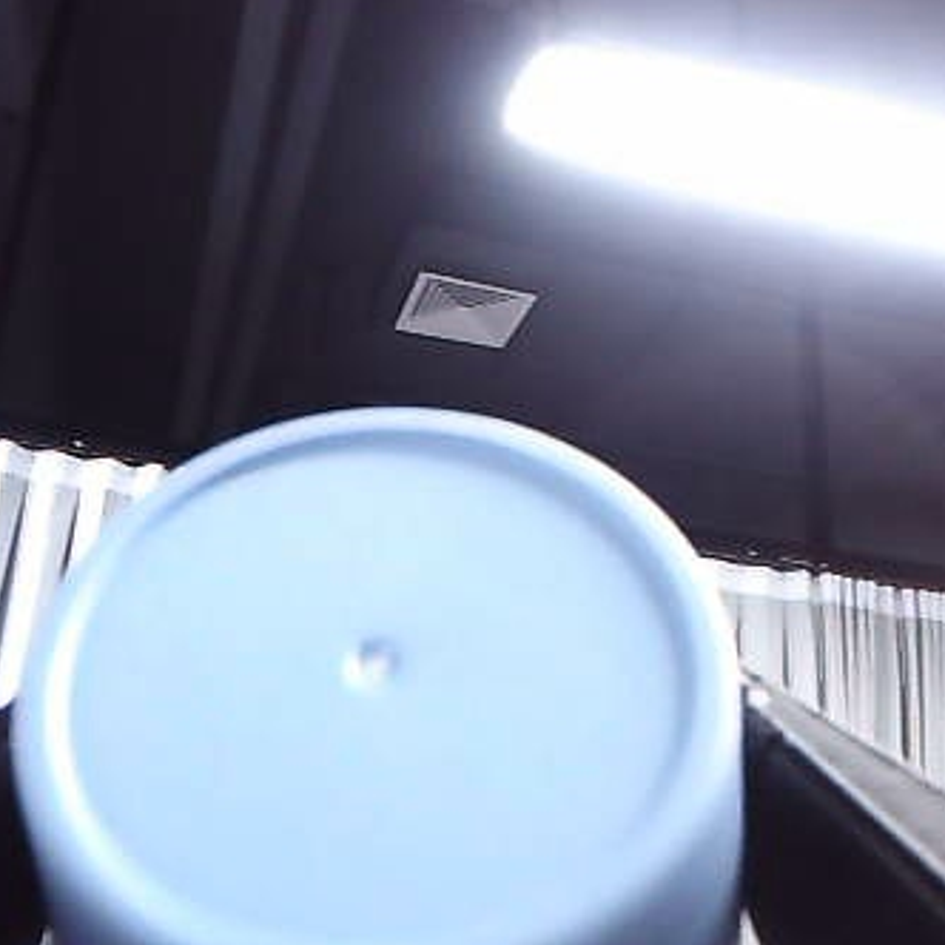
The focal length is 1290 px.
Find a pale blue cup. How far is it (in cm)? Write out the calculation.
Position in the image: (374, 707)
Endpoints: (40, 869), (740, 741)
Size in the image = sqrt((740 - 40)^2 + (869 - 741)^2) = 712 px
True size ≈ 5.3 cm
Depth = focal length * true size / size in the image = 1290 * 5.3 / 712 = 9.6 cm
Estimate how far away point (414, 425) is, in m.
0.122
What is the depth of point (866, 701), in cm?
389.4
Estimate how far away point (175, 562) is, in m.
0.113
